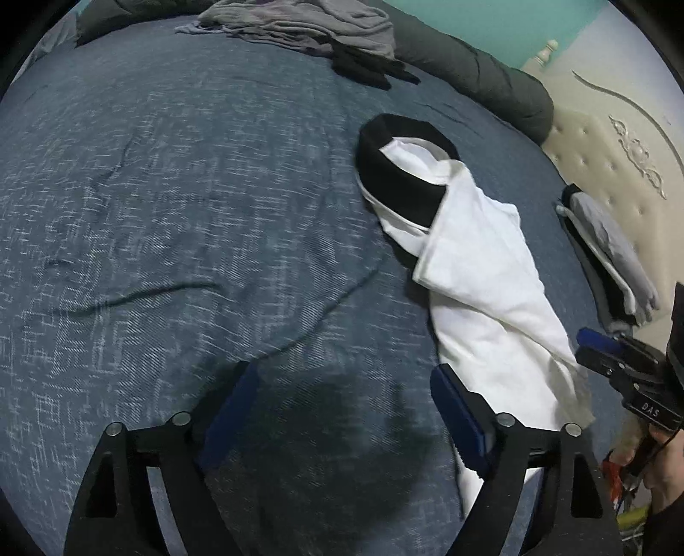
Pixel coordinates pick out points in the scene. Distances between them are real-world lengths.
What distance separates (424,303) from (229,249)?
142mm

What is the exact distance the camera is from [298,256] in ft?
0.54

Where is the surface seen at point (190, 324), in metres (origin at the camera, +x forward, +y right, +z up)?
(0.123, -0.079, -0.016)

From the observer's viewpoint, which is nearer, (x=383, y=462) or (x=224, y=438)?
(x=224, y=438)

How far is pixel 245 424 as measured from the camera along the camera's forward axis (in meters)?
0.11

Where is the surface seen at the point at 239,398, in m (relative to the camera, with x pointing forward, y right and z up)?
(0.088, -0.038, -0.039)

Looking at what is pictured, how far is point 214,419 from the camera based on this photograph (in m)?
0.07

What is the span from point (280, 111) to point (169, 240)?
0.17 meters

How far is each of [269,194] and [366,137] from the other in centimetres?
10.6

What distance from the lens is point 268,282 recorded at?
15.2cm

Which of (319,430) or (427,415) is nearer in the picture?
(319,430)

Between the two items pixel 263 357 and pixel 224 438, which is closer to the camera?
pixel 224 438

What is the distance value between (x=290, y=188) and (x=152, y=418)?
0.551ft

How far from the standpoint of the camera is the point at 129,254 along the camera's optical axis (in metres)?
0.12

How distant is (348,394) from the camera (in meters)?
0.14

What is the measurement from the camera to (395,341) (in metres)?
0.17

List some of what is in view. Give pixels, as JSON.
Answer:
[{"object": "cream padded headboard", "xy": [620, 141]}]

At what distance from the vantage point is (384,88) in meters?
0.34
